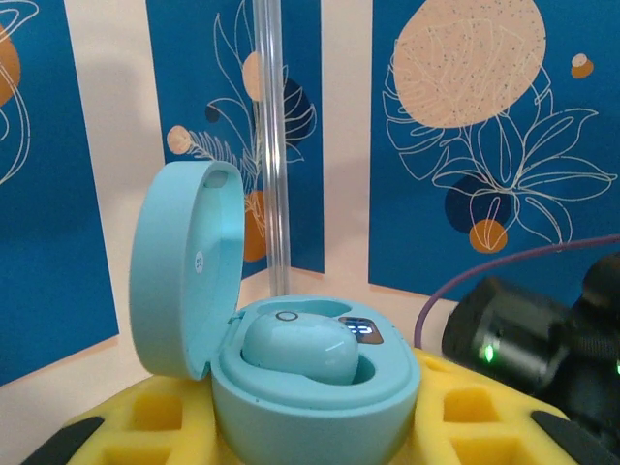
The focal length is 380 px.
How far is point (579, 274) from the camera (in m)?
0.59
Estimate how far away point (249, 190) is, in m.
0.84
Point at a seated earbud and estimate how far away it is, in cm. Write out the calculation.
Position in the image: (313, 346)
Edge pixels: (247, 331), (357, 357)
Size in pixels = sqrt((357 - 247)^2 + (357 - 331)^2) = 113 px
Physical size ≈ 2.1 cm
Depth = focal length * physical size / size in pixels = 380 * 2.1 / 113 = 7.1 cm
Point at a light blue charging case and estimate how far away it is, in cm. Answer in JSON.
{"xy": [278, 418], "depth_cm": 5.6}
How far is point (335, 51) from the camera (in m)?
0.75
